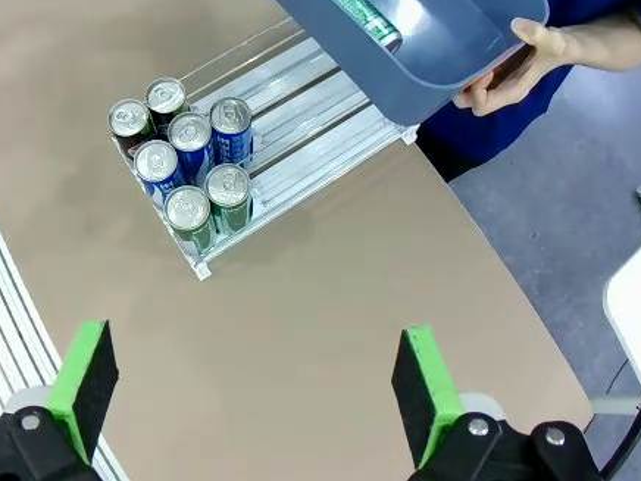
Question: Give me the range from the camera to the blue can at (156, 161).
Answer: About 23.9 in.

Question: Measure the width of the blue can at (156, 161) from the image.
Answer: About 1.8 in.

Question: Can the hand, opened 2.8 in, get around the green can at (228, 183)?
Answer: Yes.

